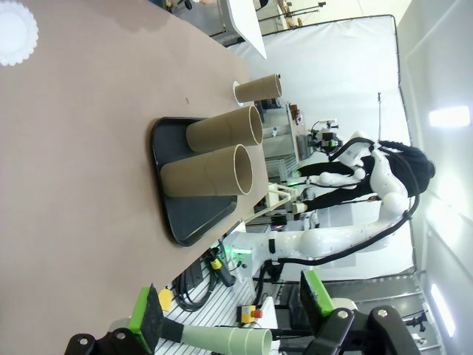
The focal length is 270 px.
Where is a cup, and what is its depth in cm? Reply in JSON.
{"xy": [239, 126], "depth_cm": 51.6}
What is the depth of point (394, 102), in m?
2.586
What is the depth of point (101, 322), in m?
0.303
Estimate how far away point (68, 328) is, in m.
0.251
